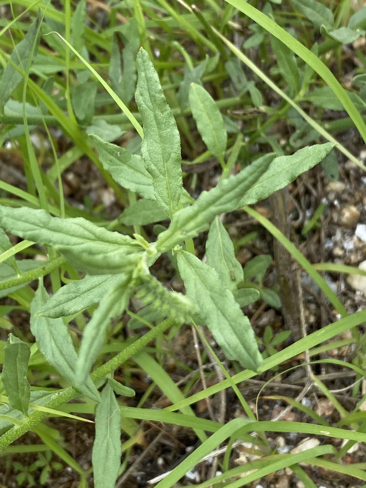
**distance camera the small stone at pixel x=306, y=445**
~8.8 inches

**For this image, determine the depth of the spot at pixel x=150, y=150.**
~6.9 inches

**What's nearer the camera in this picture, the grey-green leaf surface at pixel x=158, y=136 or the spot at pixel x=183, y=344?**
the grey-green leaf surface at pixel x=158, y=136

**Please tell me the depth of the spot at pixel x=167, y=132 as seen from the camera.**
~6.9 inches

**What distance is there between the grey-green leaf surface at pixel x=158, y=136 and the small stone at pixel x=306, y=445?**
~4.2 inches

